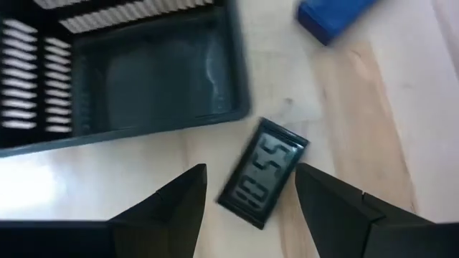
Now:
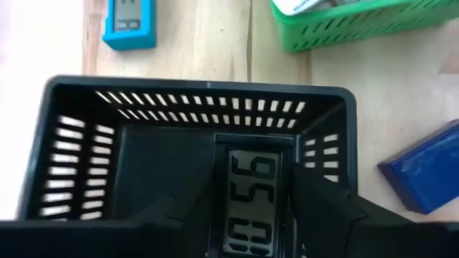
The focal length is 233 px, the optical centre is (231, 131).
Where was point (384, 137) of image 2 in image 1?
out of view
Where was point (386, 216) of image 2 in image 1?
on the gripper
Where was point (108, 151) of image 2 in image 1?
[64, 64]
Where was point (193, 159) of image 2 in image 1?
[136, 55]
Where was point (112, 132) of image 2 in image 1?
[64, 48]
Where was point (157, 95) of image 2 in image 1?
out of view
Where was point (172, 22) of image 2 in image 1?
out of view
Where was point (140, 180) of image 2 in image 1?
[95, 84]
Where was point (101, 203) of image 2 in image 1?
[65, 105]
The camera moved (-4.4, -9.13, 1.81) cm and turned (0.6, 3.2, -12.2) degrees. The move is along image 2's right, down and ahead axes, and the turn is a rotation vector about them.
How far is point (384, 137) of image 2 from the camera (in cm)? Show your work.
Same point in image 1: out of view, so can't triangulate
Depth by eye ≈ 15.4 cm
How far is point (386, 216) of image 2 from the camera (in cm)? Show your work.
Same point in image 1: it moves with the camera, so can't triangulate
Depth by eye ≈ 5.9 cm
